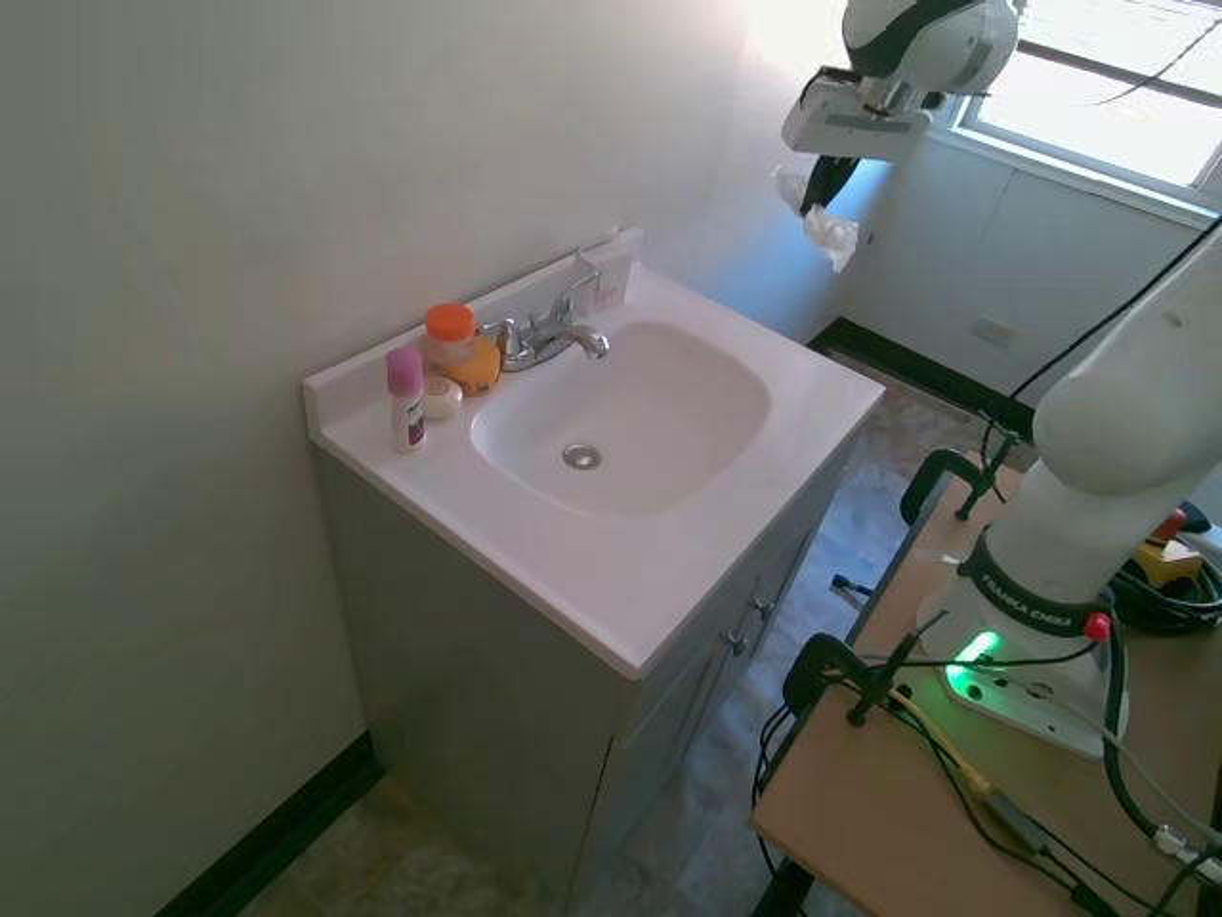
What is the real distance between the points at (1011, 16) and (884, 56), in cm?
13.9
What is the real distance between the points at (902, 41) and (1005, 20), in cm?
12.1
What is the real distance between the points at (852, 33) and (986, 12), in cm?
12.8
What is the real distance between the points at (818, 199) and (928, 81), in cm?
24.0
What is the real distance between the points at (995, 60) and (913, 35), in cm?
11.2
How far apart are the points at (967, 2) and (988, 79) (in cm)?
14.1
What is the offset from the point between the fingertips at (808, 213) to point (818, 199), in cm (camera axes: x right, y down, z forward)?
0.5, -0.9, -2.8
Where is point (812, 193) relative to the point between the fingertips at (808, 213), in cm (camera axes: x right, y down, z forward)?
-0.3, -1.6, -2.9
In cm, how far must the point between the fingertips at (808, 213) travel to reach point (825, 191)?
4.0
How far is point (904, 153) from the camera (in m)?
0.974
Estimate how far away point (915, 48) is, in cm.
72.1
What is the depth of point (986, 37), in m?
0.734
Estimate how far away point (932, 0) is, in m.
0.666
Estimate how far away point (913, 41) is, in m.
0.712
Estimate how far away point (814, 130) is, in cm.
89.4
